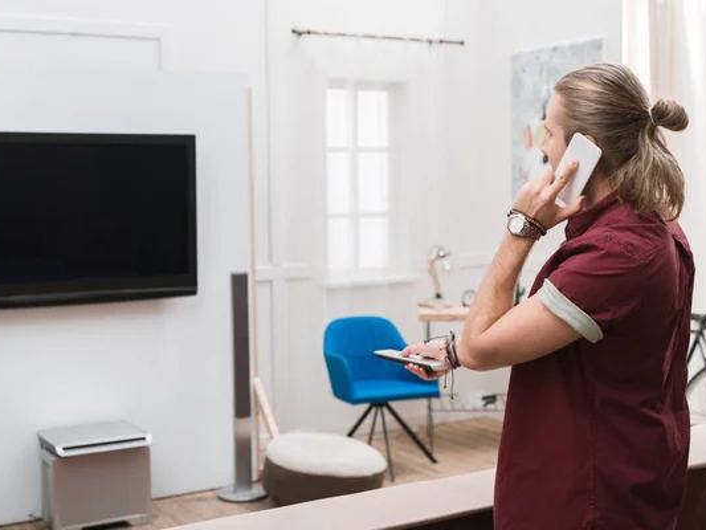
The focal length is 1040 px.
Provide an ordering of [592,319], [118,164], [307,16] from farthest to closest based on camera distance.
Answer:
[307,16]
[118,164]
[592,319]

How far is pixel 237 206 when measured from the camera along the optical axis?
17.2ft

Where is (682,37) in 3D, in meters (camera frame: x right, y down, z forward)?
(1.58, -1.09, 4.98)

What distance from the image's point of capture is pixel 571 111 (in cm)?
168

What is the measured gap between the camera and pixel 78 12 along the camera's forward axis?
210 inches

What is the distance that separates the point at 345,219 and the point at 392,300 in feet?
1.97

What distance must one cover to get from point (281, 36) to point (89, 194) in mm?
1676

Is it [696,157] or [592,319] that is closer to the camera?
[592,319]

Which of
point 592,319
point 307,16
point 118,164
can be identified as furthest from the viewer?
point 307,16

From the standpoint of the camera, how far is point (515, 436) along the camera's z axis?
5.66 feet

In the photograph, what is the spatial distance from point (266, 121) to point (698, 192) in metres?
2.39

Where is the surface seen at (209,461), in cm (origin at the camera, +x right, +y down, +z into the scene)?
(-72, 100, 526)

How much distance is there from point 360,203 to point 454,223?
77 centimetres

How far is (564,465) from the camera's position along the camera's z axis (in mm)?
1670

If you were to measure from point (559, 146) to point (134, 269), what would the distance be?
3544mm

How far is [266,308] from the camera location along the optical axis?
5980mm

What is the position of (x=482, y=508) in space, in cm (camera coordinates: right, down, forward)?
(25, 46, 197)

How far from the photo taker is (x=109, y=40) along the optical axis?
5398 mm

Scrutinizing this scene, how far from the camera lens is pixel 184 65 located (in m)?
5.64

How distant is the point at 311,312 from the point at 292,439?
114 cm

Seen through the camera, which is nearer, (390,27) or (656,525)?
(656,525)

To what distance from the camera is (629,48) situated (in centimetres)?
502

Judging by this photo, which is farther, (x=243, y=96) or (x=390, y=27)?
(x=390, y=27)
